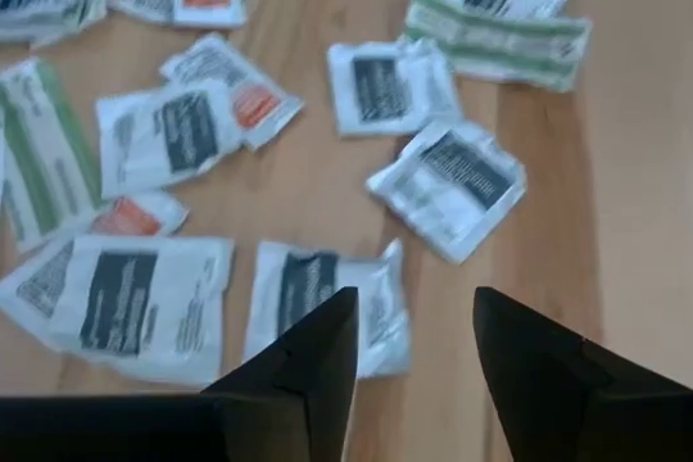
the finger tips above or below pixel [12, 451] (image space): above
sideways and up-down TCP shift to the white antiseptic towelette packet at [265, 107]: 62 mm to the left, 43 mm up
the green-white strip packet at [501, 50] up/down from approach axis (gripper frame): 67 mm up
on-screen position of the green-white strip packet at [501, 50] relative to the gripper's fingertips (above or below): above
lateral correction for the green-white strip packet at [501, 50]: 49 mm to the right
